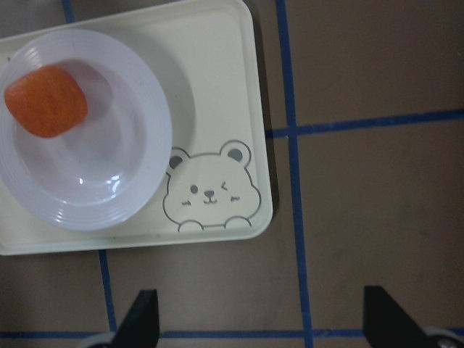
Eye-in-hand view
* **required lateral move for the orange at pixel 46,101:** left
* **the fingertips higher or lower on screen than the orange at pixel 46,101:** lower
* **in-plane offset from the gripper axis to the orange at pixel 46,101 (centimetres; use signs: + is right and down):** -19.8, -11.0
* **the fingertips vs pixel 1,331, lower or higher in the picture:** higher
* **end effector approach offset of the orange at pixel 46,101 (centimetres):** 18.5
